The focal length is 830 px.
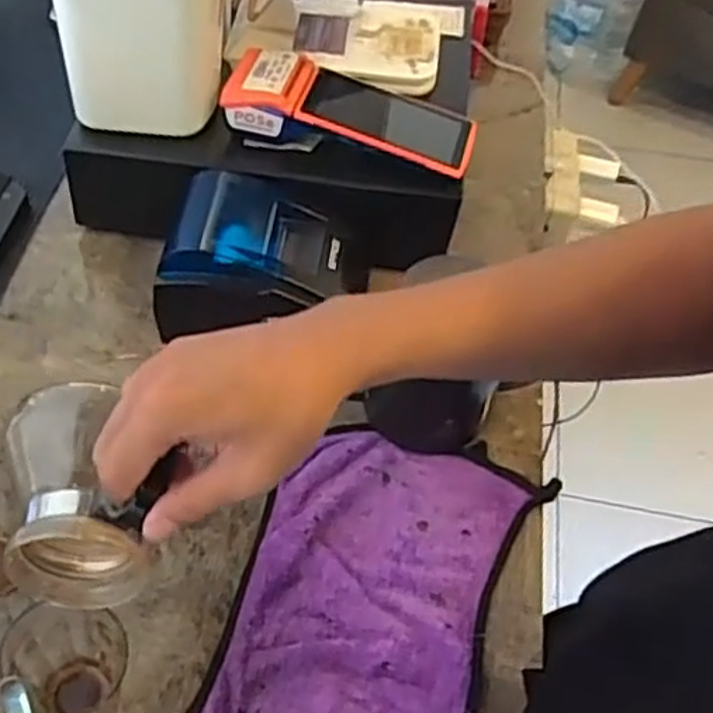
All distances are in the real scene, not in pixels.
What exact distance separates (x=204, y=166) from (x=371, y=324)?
0.41m

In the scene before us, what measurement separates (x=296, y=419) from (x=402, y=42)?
22.98 inches

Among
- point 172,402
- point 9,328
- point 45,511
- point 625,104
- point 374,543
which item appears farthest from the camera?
point 625,104

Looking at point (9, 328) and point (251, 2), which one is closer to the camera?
point (9, 328)

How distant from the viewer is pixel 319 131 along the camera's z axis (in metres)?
0.76

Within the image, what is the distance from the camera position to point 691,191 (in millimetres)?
2686

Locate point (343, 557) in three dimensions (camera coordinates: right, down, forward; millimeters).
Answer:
(-10, 150, 615)

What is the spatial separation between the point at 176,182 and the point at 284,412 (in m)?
0.45

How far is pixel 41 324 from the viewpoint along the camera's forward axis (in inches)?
29.02

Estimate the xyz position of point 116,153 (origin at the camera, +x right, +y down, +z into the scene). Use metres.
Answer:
(-0.218, -0.183, 0.750)

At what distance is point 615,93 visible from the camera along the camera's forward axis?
270.6 centimetres

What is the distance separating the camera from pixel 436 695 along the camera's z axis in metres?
0.56

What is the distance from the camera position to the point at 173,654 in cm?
55.3

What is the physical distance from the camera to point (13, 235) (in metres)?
0.79

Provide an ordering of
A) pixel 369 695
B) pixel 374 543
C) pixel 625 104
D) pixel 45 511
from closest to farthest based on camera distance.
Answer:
1. pixel 45 511
2. pixel 369 695
3. pixel 374 543
4. pixel 625 104

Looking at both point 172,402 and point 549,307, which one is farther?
point 549,307

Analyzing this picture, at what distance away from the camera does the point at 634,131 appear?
272.5 centimetres

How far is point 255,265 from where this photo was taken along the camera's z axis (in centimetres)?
68.3

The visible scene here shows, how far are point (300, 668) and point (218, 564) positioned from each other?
0.10m

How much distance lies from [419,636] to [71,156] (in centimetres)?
51.8

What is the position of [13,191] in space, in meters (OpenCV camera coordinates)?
(-0.341, -0.165, 0.804)

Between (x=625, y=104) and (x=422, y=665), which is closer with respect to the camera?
(x=422, y=665)

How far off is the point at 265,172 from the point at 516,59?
466 mm
